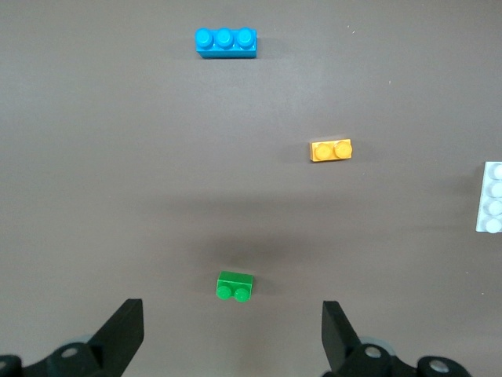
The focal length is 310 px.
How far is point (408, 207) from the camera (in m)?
0.544
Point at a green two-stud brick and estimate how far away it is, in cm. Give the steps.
Location: (235, 287)
Edge pixels: (216, 284), (252, 289)
Apparent span = √((252 − 216)² + (289 − 284)²) = 36 px
True span ≈ 6.5 cm
Depth = focal length × true span ÷ apparent span = 310 × 6.5 ÷ 36 = 56.0 cm
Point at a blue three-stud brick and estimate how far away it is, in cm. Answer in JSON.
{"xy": [226, 42], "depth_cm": 45.4}
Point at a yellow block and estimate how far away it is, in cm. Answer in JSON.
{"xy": [330, 150], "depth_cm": 48.4}
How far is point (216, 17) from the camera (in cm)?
49.4
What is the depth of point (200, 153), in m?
0.538
